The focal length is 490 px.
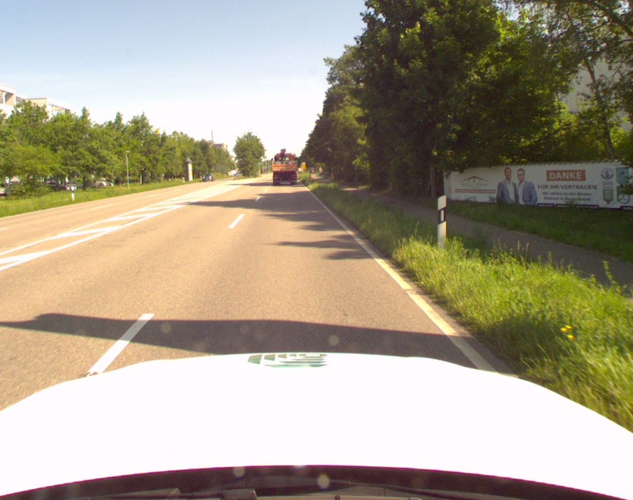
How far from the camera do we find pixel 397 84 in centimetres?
1819

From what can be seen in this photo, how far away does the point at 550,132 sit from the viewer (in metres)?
18.1

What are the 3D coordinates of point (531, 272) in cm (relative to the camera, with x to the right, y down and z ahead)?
(261, 23, 638)

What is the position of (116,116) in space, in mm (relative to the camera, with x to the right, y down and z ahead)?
(-30520, -19728, 69892)

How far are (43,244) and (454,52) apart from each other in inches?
553

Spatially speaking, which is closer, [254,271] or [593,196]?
[254,271]

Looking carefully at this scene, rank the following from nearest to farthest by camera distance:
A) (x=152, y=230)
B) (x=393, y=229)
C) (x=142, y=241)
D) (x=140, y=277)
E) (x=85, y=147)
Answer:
1. (x=140, y=277)
2. (x=393, y=229)
3. (x=142, y=241)
4. (x=152, y=230)
5. (x=85, y=147)

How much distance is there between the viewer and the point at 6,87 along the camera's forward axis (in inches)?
2634

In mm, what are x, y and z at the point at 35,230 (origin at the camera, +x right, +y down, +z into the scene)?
(-8246, -543, 13825)

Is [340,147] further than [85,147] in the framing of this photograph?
No

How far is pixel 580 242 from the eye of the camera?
1013 centimetres

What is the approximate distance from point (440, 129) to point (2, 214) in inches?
770

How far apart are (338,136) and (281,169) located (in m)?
6.85

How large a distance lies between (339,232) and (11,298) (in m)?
7.25

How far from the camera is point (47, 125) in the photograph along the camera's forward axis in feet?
195

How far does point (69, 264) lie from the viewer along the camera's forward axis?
815cm

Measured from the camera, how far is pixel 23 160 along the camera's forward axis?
41.0 meters

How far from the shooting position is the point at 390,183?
96.9 ft

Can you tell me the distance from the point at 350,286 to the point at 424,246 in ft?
4.90

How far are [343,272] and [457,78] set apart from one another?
48.1ft

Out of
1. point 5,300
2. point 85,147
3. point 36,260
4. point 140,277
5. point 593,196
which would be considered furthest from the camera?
point 85,147

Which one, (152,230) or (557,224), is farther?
(152,230)

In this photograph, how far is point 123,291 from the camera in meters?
6.27
